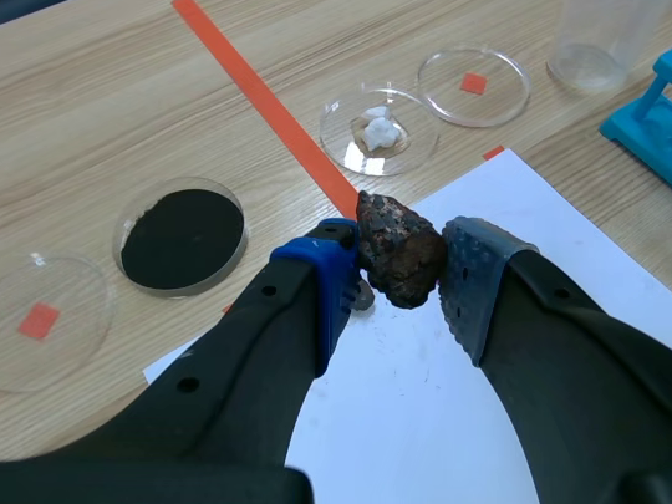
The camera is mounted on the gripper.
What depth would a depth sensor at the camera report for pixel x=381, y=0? Approximately 18.2 in
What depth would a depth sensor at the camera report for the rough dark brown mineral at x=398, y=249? Approximately 5.3 in
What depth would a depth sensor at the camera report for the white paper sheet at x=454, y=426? Approximately 10.5 in
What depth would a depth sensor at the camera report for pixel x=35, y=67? Approximately 17.0 in
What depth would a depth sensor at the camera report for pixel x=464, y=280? Approximately 5.1 in
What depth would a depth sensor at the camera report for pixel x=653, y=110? Approximately 14.2 in
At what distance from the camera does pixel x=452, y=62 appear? Approximately 16.3 in
